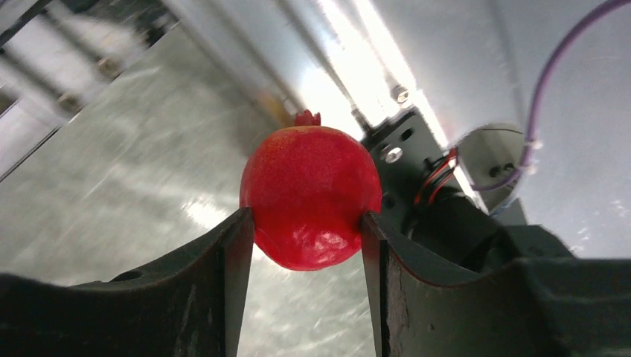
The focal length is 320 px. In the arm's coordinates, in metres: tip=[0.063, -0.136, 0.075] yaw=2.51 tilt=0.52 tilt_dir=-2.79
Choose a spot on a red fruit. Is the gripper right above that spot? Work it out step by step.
Red fruit: at (309, 178)
Spot straight below the gripper: (308, 217)
Error right in the picture: about -0.001 m
Error up in the picture: about 0.022 m
Picture right, in the arm's axes = (cos(yaw), sin(yaw)) = (cos(2.51), sin(2.51)) = (-0.807, 0.590)
Picture up, in the arm's axes = (-sin(yaw), cos(yaw)) = (-0.590, -0.807)
Move = error right * picture right + error up * picture up = -0.001 * (-0.807, 0.590) + 0.022 * (-0.590, -0.807) = (-0.012, -0.018) m
Target = tip + move = (0.063, -0.136) + (-0.012, -0.018) = (0.051, -0.154) m
Distance to move = sqrt((-0.012)^2 + (-0.018)^2) = 0.022 m
Lined up (within 0.02 m)? 0.022 >= 0.02, so no
